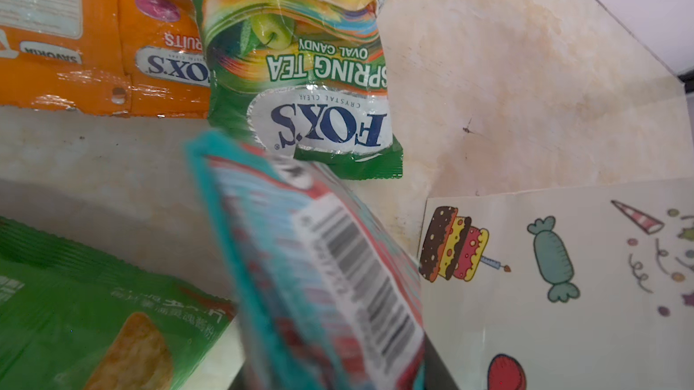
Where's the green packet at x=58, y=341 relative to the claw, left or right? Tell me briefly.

To grasp the green packet at x=58, y=341, the jaws have to slide left.

